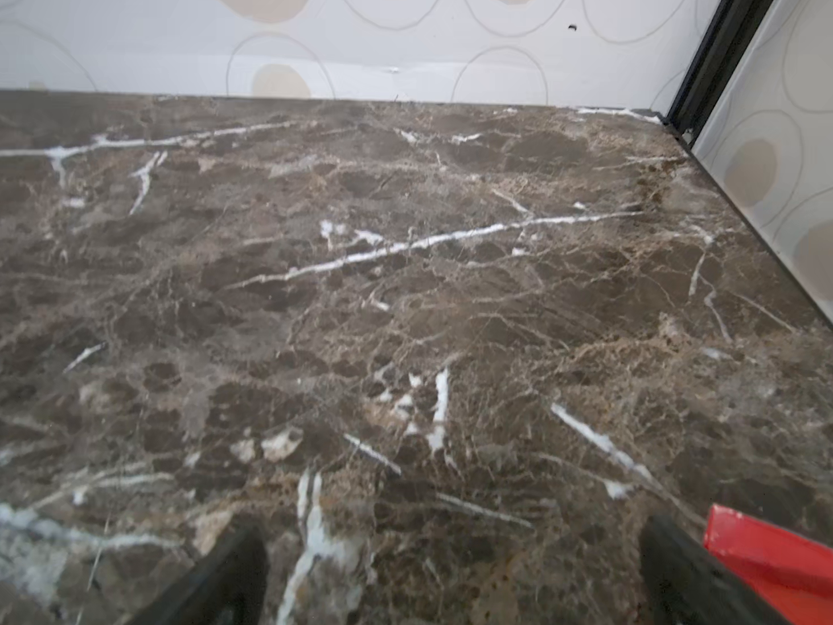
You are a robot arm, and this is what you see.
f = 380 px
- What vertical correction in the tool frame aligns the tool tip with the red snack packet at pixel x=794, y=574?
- Offset is 1.0 inches down.
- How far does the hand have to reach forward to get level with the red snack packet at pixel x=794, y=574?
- 0.4 inches along the approach axis.
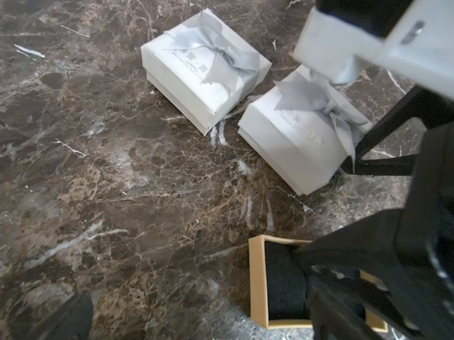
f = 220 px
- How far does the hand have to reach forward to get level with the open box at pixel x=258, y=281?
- 1.2 inches along the approach axis.
